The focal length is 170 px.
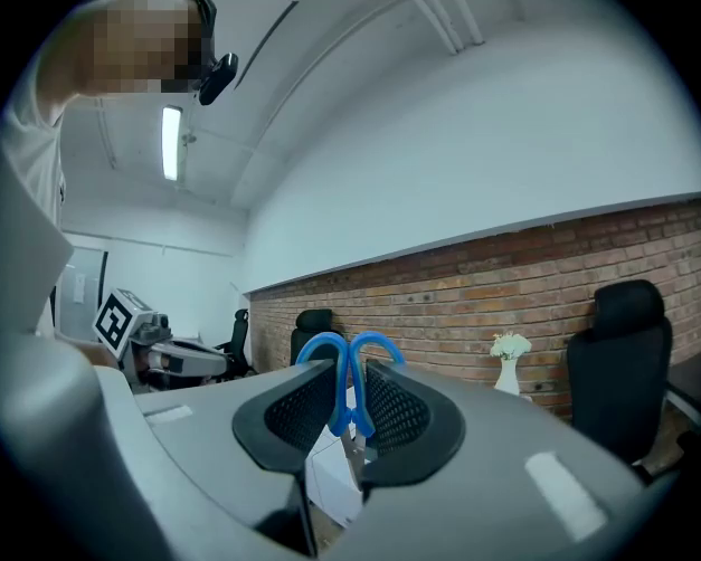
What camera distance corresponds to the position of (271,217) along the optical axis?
201.8 cm

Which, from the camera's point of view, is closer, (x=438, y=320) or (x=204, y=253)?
(x=438, y=320)

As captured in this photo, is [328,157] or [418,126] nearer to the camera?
[418,126]

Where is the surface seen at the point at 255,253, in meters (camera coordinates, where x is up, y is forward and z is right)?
(0.416, 2.359, -1.451)

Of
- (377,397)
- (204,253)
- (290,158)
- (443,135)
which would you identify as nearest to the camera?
(377,397)

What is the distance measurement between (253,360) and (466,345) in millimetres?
3203

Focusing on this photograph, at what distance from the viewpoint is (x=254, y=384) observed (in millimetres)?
62

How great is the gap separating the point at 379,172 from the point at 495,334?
99.7 cm

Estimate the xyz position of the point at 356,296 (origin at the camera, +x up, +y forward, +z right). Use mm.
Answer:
(-106, 1094, 37)

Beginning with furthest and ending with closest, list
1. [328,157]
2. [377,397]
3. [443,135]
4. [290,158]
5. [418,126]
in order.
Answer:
1. [290,158]
2. [328,157]
3. [418,126]
4. [443,135]
5. [377,397]

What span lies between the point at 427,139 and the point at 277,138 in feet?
6.13

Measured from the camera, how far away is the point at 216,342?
2418 millimetres

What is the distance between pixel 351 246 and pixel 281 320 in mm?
1370

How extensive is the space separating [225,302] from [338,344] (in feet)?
11.27

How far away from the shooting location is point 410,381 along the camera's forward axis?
7.3 cm

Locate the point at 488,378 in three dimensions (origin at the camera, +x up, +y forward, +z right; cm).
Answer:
(-41.7, 53.9, 58.1)

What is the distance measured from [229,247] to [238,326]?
1.71 meters

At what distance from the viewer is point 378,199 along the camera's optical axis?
857 millimetres

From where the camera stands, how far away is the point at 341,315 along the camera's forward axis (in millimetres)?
1169

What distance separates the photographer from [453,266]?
27.63 inches

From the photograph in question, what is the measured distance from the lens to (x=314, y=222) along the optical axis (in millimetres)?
1261

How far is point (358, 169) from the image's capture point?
0.98 m
